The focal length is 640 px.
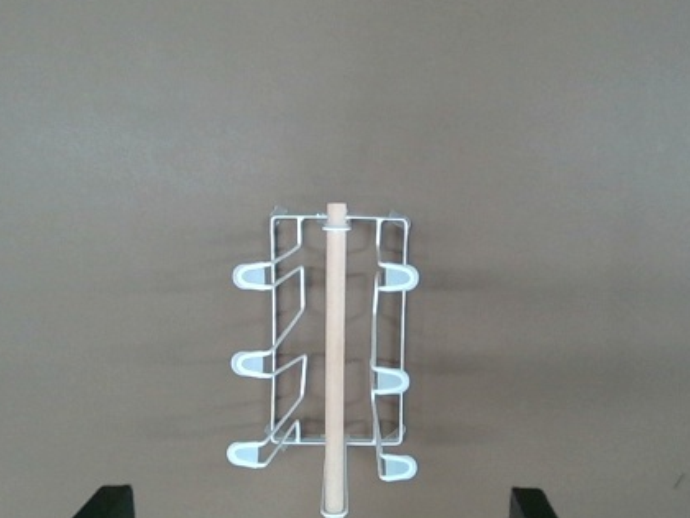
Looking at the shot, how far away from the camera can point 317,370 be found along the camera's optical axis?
63.7 centimetres

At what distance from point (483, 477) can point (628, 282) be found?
24.9cm

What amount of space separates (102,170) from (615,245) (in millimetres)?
509

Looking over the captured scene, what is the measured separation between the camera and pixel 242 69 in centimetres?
61.7

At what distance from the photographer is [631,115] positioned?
0.616 metres

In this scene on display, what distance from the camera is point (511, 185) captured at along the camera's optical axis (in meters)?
0.623

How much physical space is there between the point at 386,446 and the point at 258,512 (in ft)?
0.495

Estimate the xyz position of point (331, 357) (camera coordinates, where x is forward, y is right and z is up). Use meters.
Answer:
(0.459, -0.010, -0.071)

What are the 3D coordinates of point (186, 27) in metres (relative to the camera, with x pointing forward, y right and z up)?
(0.614, -0.150, 0.219)

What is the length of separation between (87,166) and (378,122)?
0.934 ft

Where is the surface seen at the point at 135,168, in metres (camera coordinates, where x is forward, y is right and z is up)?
(0.625, -0.203, 0.087)

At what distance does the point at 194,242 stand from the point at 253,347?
4.70 inches

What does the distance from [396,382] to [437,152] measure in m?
0.249

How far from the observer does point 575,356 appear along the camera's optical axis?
2.090 feet

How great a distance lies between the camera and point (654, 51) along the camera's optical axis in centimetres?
61.1

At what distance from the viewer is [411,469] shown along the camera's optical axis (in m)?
0.485

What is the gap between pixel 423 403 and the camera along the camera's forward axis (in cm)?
64.3

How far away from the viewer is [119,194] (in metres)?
0.628
